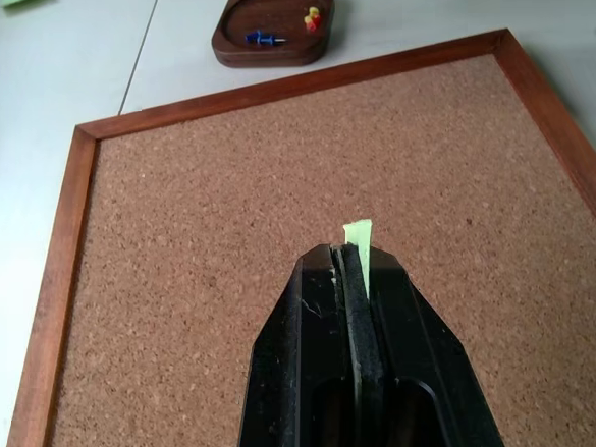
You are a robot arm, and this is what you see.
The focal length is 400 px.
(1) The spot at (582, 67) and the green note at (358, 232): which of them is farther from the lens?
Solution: The spot at (582, 67).
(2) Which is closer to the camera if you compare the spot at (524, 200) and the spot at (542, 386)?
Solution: The spot at (542, 386).
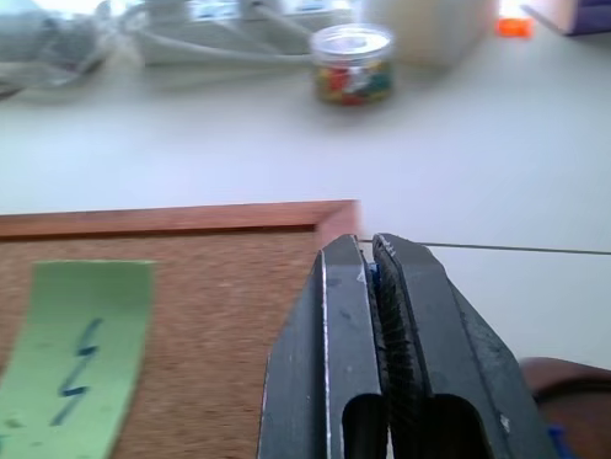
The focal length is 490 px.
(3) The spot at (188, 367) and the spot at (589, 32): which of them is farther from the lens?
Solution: The spot at (589, 32).
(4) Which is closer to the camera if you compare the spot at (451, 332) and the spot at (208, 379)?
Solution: The spot at (451, 332).
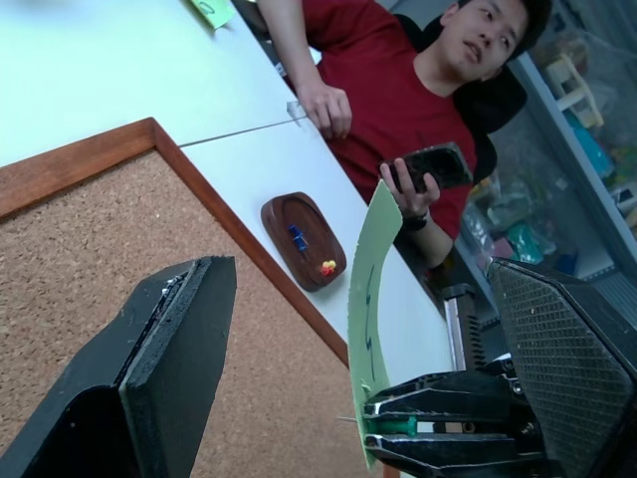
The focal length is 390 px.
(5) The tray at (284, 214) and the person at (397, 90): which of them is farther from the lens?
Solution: The person.
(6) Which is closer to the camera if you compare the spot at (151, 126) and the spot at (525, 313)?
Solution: The spot at (525, 313).
